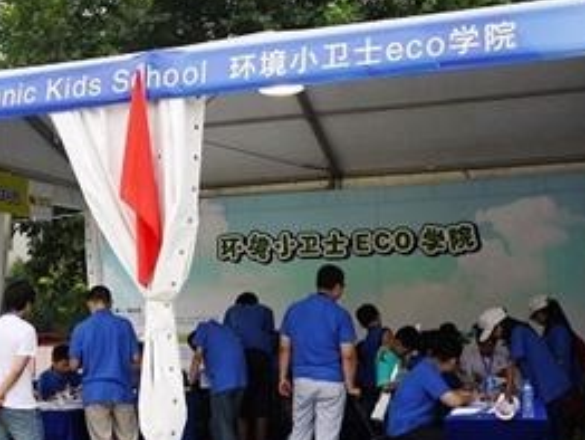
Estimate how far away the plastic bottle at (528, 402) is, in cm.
536.7
